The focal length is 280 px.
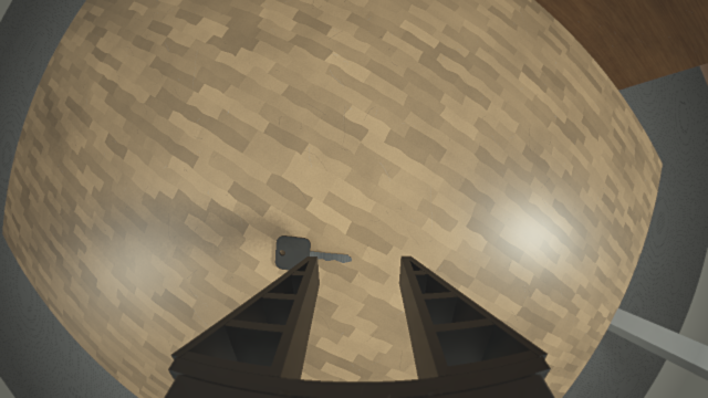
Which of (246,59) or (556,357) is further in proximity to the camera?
(556,357)

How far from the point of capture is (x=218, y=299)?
17.2 centimetres

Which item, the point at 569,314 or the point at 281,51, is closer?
the point at 281,51

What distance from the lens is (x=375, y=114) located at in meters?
0.176

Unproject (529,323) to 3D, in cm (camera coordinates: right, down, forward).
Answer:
(15.5, 11.0, 19.2)

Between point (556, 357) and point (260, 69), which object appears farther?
point (556, 357)

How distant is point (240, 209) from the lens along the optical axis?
0.172 meters

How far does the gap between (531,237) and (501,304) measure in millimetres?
59

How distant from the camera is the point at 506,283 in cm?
18.8

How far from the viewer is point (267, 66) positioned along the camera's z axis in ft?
0.556

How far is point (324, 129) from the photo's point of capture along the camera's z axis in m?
0.174

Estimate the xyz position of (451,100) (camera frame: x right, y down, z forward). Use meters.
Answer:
(0.070, -0.071, 0.180)

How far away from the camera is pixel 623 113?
0.196 metres

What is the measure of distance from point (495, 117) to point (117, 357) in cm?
39.9

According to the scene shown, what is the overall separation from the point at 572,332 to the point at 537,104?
0.750 feet

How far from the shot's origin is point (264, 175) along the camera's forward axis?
0.172 metres

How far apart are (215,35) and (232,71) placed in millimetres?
39
